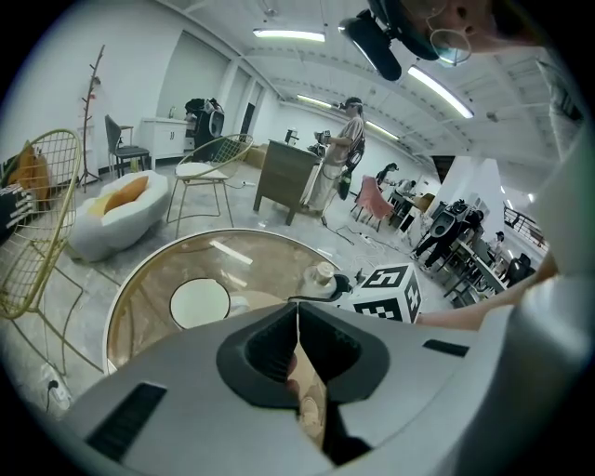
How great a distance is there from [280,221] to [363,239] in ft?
4.18

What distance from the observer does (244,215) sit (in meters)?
1.39

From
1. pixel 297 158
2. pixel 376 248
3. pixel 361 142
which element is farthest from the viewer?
pixel 376 248

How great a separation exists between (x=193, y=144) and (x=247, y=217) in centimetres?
225.5

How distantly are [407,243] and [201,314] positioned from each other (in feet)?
12.39

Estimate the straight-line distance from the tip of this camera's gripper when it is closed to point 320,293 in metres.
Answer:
0.13

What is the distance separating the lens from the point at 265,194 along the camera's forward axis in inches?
56.01

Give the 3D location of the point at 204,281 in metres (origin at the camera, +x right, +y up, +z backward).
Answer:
(-0.125, -0.065, -0.168)

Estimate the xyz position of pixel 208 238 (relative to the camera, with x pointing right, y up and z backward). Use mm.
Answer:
(-255, -13, -372)

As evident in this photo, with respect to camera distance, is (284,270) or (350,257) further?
(350,257)

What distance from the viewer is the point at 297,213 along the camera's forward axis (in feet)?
6.13

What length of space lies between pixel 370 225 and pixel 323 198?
59.98 inches

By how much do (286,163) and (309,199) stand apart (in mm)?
812

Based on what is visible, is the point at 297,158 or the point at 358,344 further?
the point at 297,158

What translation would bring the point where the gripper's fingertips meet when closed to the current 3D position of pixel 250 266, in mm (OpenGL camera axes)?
(-153, -51, -323)

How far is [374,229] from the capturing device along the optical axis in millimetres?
2635

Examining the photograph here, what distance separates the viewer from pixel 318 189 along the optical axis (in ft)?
5.94

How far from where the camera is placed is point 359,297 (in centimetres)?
15.2

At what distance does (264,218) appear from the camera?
1.48 m

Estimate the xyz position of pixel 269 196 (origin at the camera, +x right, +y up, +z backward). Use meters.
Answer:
(-0.278, 0.391, -1.423)

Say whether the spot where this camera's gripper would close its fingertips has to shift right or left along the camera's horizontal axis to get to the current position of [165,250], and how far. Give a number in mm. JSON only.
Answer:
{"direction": "left", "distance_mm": 328}

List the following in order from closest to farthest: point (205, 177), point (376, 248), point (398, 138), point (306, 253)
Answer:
1. point (306, 253)
2. point (205, 177)
3. point (376, 248)
4. point (398, 138)

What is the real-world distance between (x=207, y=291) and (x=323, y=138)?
1762 millimetres

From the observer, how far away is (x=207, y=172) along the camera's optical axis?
1.928ft

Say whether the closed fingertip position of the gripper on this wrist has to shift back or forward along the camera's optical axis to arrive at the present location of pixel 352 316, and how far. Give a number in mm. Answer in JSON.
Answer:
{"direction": "back", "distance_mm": 36}

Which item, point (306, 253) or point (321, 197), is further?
point (321, 197)

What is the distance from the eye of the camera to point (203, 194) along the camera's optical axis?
56.61 inches
